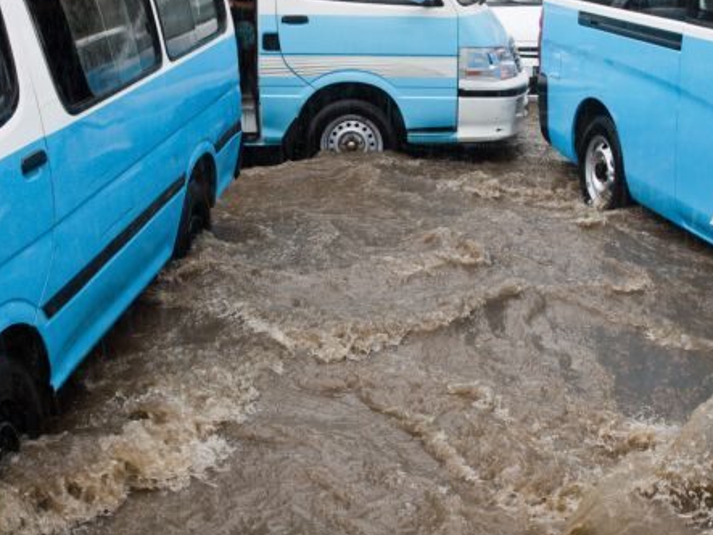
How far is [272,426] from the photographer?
16.0 feet

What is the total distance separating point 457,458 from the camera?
461 cm

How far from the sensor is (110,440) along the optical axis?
4.47 meters

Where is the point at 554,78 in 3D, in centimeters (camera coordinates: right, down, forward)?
(151, -144, 880)

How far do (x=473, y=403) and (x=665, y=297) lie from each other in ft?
6.23

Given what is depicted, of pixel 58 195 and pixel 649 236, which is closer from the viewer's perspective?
pixel 58 195

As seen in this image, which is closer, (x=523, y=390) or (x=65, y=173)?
(x=65, y=173)

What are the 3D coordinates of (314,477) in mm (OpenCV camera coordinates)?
(-160, 797, 4454)

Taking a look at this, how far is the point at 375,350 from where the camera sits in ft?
18.7

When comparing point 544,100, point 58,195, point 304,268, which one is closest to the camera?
point 58,195

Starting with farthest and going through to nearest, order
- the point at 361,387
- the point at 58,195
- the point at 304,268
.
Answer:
the point at 304,268 → the point at 361,387 → the point at 58,195

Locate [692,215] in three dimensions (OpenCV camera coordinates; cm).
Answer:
(195, -31, 676)

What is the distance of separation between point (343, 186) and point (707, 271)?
9.16 feet

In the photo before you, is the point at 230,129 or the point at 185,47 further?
the point at 230,129

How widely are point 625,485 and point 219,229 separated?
399 centimetres

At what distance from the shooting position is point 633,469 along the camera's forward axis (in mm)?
4383

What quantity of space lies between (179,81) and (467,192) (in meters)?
3.22

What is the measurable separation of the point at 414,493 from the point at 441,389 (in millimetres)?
990

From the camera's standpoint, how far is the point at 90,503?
410 cm

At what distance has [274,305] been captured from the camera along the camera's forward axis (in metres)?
6.23

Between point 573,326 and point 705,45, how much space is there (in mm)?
1787

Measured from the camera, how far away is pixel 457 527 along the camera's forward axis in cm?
410

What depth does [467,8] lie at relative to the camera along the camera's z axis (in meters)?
8.98
